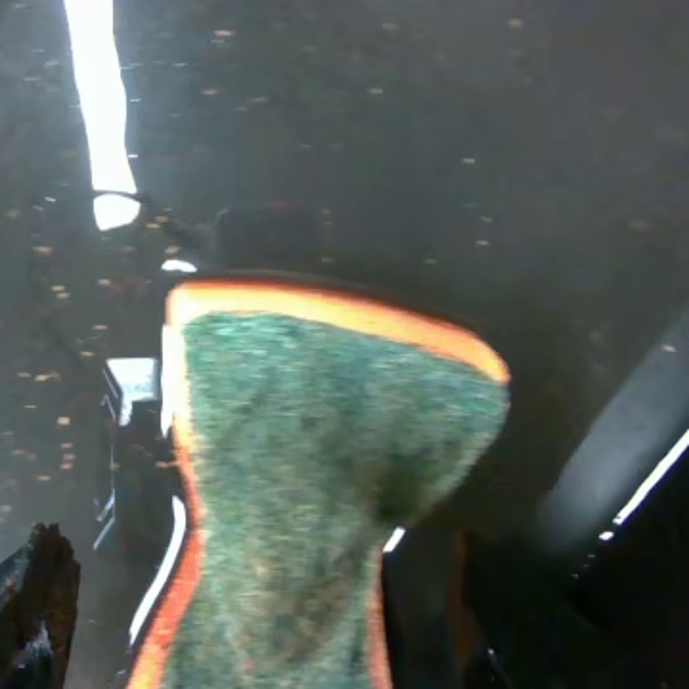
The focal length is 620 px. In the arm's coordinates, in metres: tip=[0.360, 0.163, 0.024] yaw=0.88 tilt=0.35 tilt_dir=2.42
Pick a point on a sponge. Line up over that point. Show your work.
Sponge: at (333, 393)
Where the gripper would land: (255, 518)
Gap right in the picture ≈ 0.014 m
Gap up in the picture ≈ 0.024 m
Picture right, in the arm's axes = (cos(yaw), sin(yaw)) = (cos(0.88), sin(0.88)) = (0.637, 0.771)
Picture up, in the arm's axes = (-sin(yaw), cos(yaw)) = (-0.771, 0.637)
Move = gap right × picture right + gap up × picture up = 0.014 × (0.637, 0.771) + 0.024 × (-0.771, 0.637) = (-0.010, 0.026) m
Goal = tip + move = (0.360, 0.163) + (-0.010, 0.026) = (0.350, 0.189) m
Distance to move = √((-0.010)² + 0.026²) = 0.028 m
Already lined up (within 0.02 m)? 0.028 ≥ 0.02, so no
